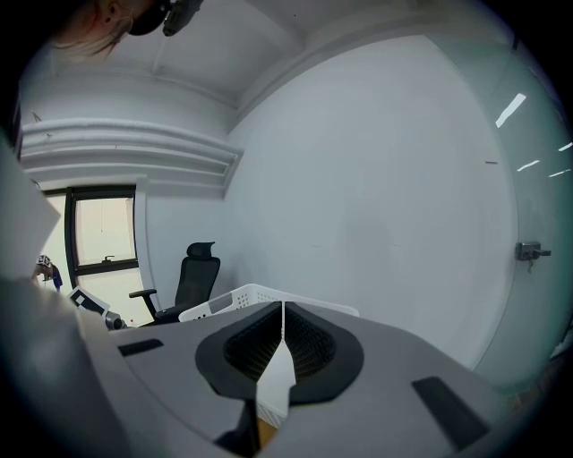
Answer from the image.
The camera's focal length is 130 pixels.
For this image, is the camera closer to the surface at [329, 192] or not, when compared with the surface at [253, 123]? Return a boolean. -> true
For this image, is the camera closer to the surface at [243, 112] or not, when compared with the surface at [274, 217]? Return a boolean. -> false
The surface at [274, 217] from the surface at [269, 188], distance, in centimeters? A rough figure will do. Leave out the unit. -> 26
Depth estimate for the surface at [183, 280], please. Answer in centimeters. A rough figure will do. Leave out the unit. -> 106
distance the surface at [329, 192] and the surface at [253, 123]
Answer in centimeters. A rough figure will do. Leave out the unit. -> 117
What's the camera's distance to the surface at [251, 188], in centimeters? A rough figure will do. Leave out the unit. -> 125
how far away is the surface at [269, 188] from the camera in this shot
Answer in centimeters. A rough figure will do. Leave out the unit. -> 110
